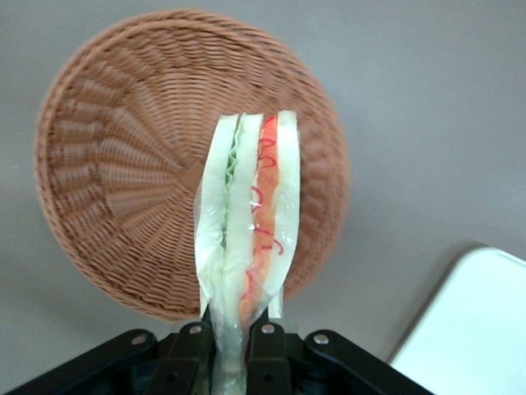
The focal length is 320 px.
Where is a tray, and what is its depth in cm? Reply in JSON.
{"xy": [476, 329], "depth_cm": 37.3}
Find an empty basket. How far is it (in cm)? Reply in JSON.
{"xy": [124, 181], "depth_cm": 34.1}
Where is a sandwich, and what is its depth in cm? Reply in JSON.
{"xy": [246, 239], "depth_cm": 14.3}
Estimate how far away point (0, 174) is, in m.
0.358
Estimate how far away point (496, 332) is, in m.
0.373
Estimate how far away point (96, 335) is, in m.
0.403
